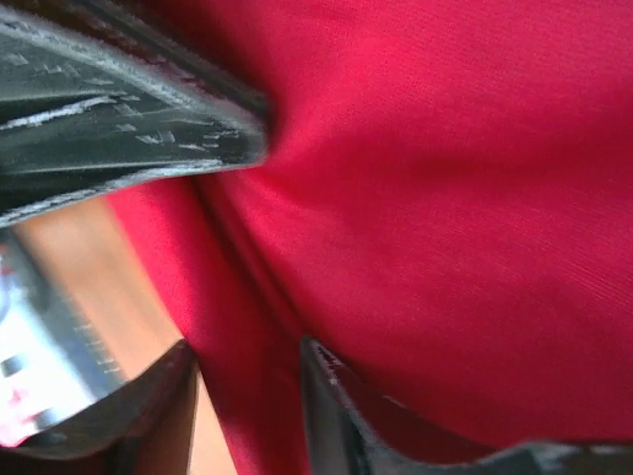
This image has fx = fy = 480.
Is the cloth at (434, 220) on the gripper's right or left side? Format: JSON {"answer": "right"}
